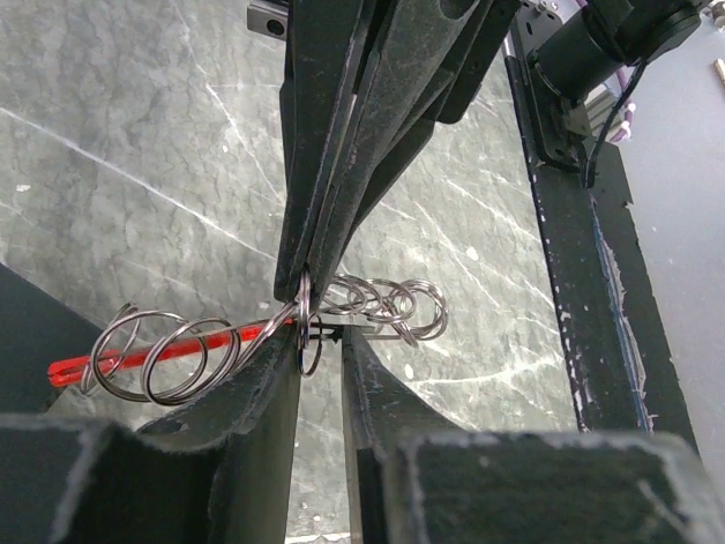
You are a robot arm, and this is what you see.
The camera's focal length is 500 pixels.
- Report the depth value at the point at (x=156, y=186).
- 0.266 meters.
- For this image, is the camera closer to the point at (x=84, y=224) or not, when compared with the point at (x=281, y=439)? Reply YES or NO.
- NO.
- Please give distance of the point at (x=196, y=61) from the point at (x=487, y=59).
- 0.222 meters.
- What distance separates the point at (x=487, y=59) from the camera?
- 0.152 meters.
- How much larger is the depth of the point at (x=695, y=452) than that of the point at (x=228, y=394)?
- 0.295 meters.
